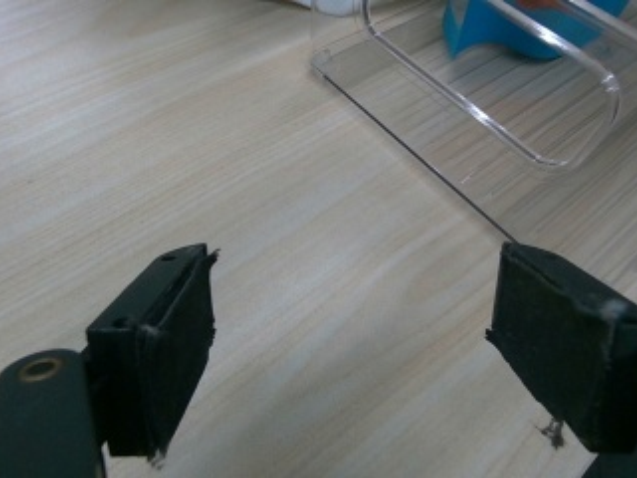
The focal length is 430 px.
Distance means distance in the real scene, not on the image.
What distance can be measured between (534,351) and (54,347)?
12.6cm

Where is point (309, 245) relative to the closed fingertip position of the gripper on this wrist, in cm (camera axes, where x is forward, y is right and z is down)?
(3.5, -1.3, -0.5)

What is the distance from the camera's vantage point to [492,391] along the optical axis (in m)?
0.13

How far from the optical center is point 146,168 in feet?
0.53

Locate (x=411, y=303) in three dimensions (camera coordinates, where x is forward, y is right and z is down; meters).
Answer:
(0.139, 0.030, 0.021)

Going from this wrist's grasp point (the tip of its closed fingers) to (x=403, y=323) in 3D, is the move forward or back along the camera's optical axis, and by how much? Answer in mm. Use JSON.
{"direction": "forward", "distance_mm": 22}

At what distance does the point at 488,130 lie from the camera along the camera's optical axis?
183mm

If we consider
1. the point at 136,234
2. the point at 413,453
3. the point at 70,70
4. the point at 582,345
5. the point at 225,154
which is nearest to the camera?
the point at 582,345

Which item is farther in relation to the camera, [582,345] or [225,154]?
[225,154]

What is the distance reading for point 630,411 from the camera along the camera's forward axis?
0.07 m

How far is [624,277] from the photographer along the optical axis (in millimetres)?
149

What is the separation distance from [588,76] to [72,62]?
0.787ft

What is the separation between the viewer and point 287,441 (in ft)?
0.38

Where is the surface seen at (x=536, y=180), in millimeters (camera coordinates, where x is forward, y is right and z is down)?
(170, 86, -23)

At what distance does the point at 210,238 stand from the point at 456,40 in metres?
0.15

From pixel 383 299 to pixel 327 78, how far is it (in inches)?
4.26

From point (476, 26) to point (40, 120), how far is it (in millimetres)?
194

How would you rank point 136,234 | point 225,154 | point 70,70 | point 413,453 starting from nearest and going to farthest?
point 413,453, point 136,234, point 225,154, point 70,70

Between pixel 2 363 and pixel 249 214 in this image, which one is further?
pixel 249 214

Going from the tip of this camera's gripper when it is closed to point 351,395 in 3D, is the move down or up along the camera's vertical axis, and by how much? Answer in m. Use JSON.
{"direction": "down", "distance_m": 0.037}

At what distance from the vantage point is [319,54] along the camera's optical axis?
0.20 metres

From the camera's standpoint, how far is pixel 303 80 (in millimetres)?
193

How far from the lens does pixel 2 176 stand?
15.6 centimetres

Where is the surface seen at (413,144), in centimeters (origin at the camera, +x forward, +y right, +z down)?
(17.6, 3.8, -3.8)

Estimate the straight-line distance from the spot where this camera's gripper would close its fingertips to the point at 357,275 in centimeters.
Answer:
3.1

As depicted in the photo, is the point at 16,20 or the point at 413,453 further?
the point at 16,20

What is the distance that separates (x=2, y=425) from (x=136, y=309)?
2.2 cm
